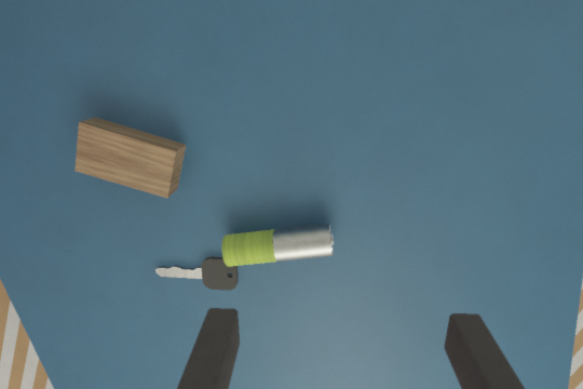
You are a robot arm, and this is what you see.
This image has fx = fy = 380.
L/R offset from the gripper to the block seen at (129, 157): Left: 11.9 cm
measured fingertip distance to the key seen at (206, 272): 17.2 cm
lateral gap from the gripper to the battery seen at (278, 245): Left: 3.1 cm
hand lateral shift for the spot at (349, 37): Right: 1.0 cm
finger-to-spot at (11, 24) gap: 25.1 cm
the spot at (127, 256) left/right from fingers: Left: 14.1 cm
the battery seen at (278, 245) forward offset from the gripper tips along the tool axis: 11.6 cm
